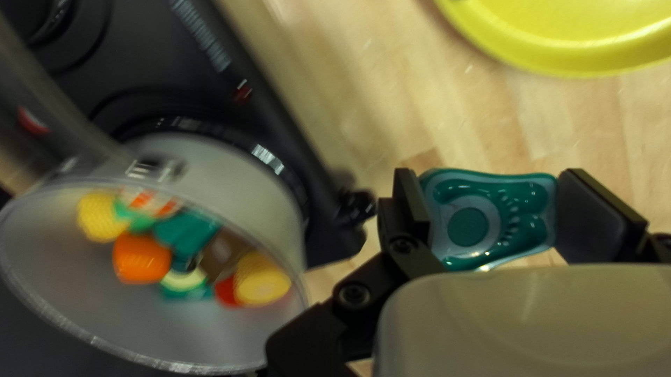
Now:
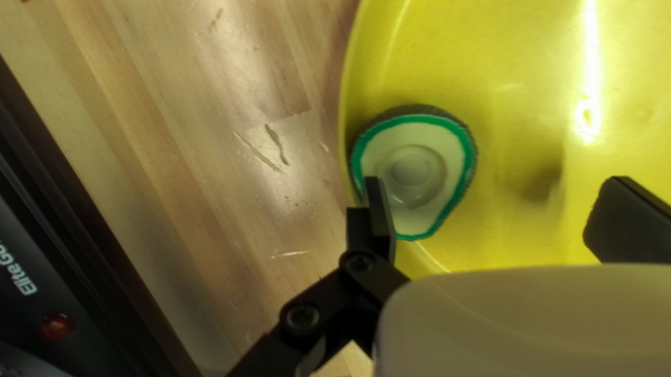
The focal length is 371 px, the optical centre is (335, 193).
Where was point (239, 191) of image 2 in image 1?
out of view
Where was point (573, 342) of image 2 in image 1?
on the gripper
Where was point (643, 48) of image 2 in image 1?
out of view
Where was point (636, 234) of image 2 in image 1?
on the gripper
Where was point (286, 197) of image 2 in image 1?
out of view
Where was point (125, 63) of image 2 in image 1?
out of view
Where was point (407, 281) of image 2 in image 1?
on the gripper
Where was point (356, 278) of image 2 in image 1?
on the gripper
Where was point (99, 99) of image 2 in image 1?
out of view
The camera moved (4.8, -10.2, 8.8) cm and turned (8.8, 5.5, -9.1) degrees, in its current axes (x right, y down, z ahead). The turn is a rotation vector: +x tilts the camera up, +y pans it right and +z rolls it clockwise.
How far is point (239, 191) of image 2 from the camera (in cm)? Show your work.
Same point in image 1: out of view, so can't triangulate
Estimated depth ≈ 19.1 cm
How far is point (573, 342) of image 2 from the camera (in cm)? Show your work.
Same point in image 1: it moves with the camera, so can't triangulate
Estimated depth ≈ 6.3 cm
